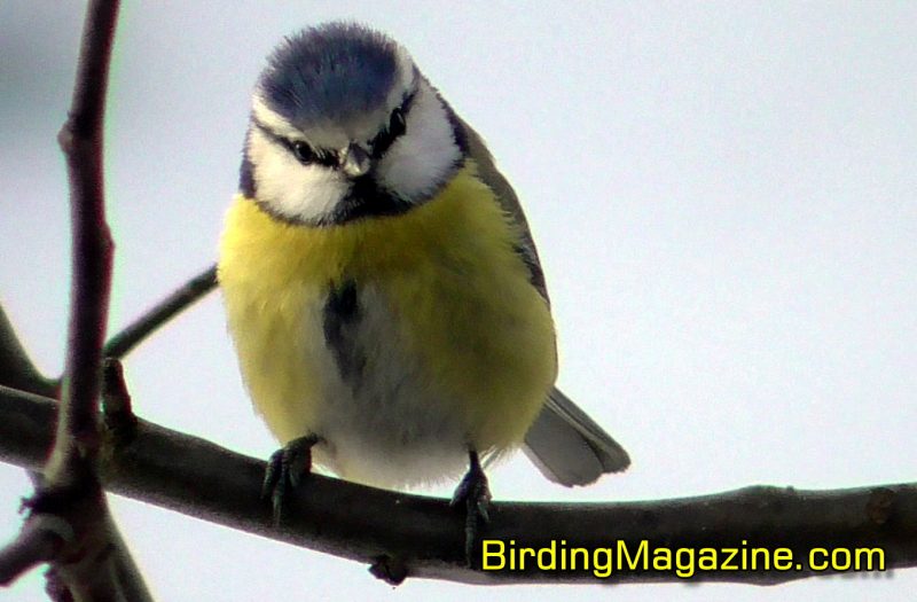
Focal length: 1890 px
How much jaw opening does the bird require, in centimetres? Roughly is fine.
5 centimeters

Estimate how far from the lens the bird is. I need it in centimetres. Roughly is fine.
31 centimeters

